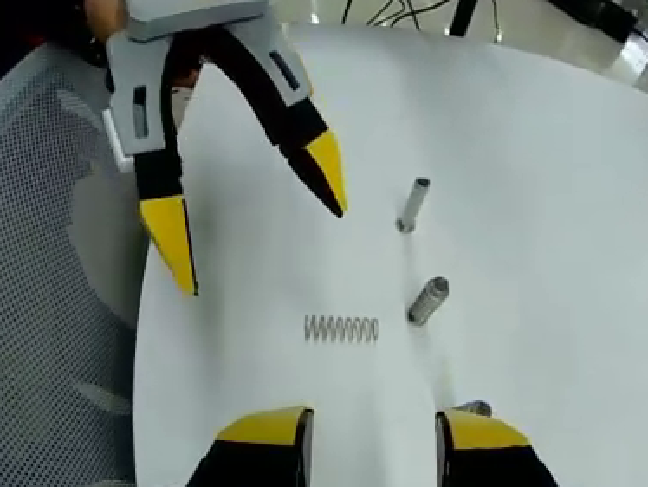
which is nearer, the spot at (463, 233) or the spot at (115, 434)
The spot at (115, 434).
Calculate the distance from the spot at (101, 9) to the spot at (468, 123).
It's about 39.5 centimetres.
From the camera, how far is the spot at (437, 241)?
Depth: 30.8 centimetres.
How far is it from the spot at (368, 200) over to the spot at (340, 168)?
Roughly 12.4 centimetres.
